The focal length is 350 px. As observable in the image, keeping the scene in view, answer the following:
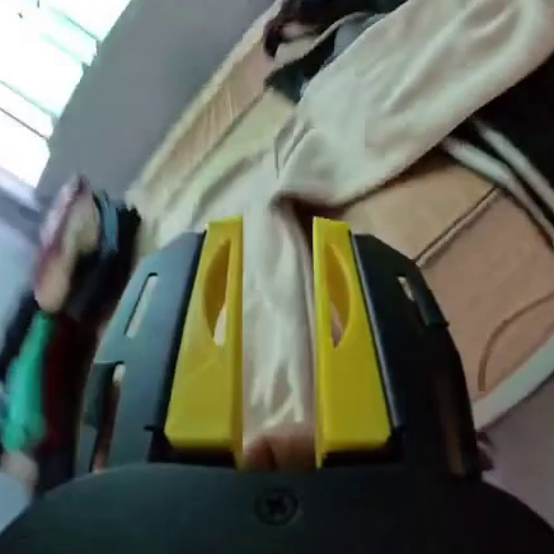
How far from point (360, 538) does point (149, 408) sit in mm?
46

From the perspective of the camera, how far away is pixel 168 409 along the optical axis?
6.8cm

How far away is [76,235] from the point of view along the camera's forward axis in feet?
3.235

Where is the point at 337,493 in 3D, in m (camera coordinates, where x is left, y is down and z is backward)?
(-0.009, 0.034, -0.049)

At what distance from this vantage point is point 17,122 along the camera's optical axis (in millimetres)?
1999

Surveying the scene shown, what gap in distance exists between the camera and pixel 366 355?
0.076 metres

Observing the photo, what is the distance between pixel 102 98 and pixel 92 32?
1.489 feet

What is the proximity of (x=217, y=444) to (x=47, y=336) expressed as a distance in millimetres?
1227

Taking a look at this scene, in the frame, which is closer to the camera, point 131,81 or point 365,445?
point 365,445

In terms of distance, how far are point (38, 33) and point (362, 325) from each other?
2755 millimetres

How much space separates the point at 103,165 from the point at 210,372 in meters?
2.637

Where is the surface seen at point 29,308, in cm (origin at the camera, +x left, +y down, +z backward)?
(89.8, 13.3, -111.7)

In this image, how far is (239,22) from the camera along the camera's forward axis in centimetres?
186.1

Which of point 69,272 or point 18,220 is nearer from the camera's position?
point 69,272

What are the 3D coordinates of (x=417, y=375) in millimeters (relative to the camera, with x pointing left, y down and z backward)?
(-30, 21, -71)

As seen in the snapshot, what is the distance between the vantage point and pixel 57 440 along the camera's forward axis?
886 mm

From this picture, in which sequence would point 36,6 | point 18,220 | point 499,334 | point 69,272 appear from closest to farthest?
point 499,334 < point 69,272 < point 36,6 < point 18,220

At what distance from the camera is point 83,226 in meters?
1.016

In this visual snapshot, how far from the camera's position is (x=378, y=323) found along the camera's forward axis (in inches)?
3.23

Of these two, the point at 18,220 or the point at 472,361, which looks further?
the point at 18,220

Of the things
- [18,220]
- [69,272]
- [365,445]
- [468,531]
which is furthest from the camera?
[18,220]

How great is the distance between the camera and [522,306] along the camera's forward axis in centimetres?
27.7

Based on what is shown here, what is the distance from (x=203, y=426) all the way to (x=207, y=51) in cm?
240.8
